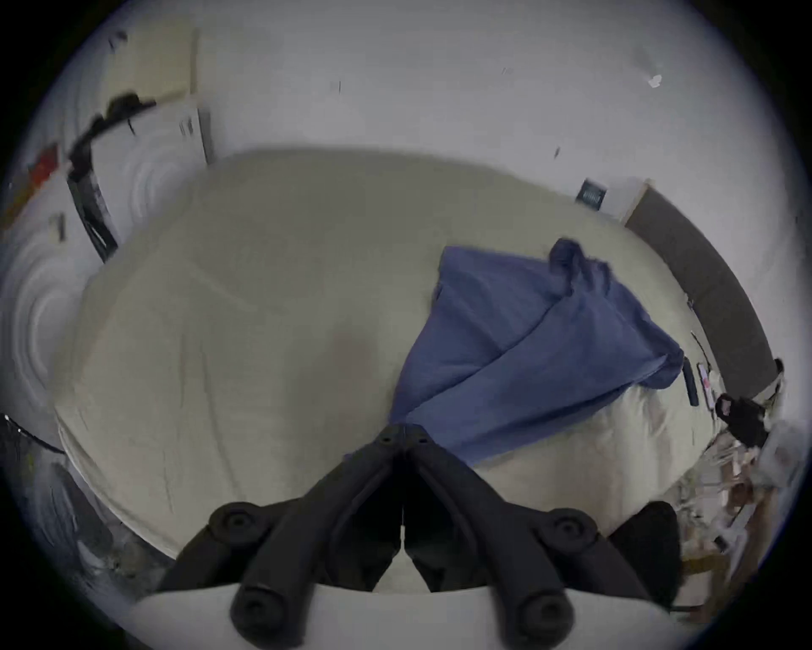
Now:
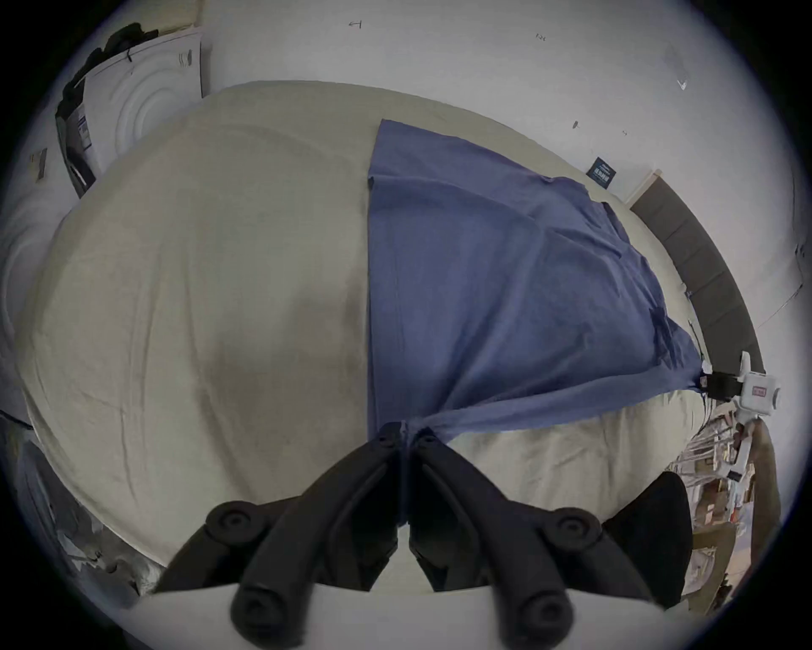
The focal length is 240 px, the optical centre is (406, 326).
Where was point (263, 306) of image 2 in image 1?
[259, 391]
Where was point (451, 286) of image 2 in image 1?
[391, 369]
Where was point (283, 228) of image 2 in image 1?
[270, 329]
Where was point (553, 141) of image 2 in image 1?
[539, 170]
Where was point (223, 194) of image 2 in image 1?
[226, 294]
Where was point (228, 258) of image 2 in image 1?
[234, 354]
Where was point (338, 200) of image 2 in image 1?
[309, 300]
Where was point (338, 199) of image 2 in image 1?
[309, 299]
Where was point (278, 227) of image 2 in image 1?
[266, 328]
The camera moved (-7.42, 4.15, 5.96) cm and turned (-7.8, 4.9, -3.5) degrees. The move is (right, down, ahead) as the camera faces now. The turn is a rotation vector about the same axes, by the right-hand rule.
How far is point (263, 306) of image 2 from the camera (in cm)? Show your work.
Same point in image 1: (259, 391)
Lens distortion: too large to triangulate
Estimated depth ≈ 13.9 cm
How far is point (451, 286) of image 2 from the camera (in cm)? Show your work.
Same point in image 1: (391, 369)
Lens distortion: small
With the camera's turn undone = (391, 369) rotated by (7.8, -4.9, 3.5) degrees = (369, 335)
Disparity in x = 369 - 451 = -82 px
Pixels from centre = 369 - 406 = -37 px
Depth = (focal length * move right - pixels from centre * move ahead) / disparity = (240 * (-7.42) - (-37) * 5.96) / (-82) = (-1780.8 - (-220.52)) / (-82) = -1560.28 / (-82) = 19.0 cm
